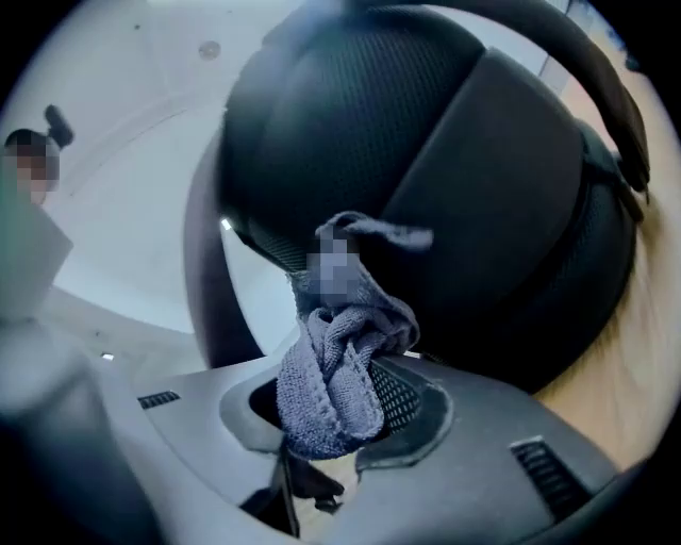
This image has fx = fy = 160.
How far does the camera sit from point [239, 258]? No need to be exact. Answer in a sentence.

The camera sees point [239, 258] at a depth of 299cm.

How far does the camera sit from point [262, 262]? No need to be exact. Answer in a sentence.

The camera sees point [262, 262] at a depth of 326cm.

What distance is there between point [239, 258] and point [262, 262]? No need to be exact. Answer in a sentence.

A string stretched from point [239, 258] to point [262, 262] would measure 47cm.

